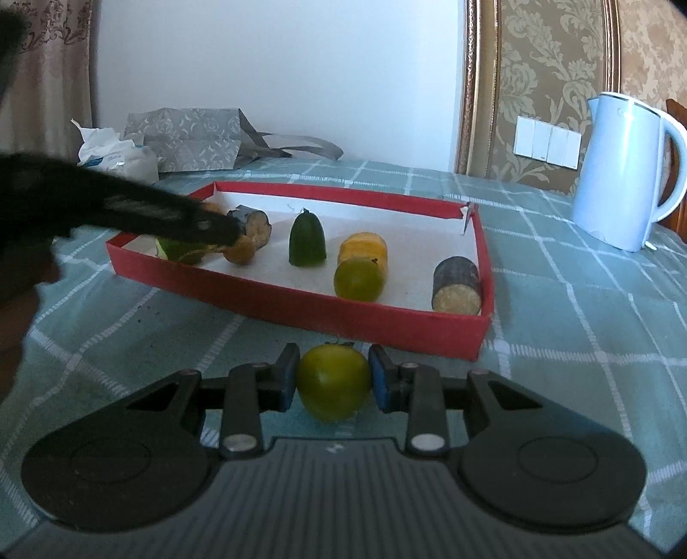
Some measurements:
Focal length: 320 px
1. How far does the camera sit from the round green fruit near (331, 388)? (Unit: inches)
It's about 4.5 inches away.
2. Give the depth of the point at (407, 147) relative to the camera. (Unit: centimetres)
The camera is 74.4 centimetres from the point at (407, 147).
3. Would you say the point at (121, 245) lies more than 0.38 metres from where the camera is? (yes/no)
no
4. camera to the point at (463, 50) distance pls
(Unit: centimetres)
The camera is 51.7 centimetres from the point at (463, 50).
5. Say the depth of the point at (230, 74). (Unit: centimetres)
Close to 73.5 centimetres.
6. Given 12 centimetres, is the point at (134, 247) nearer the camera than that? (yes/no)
no
